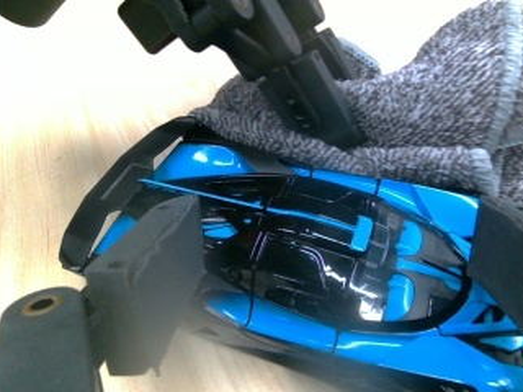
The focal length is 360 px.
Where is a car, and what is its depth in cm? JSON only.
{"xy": [337, 286], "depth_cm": 9.3}
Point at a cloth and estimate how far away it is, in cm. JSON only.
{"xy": [458, 115], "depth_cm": 11.4}
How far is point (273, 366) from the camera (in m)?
0.107
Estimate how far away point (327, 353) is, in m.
0.087
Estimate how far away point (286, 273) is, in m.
0.096
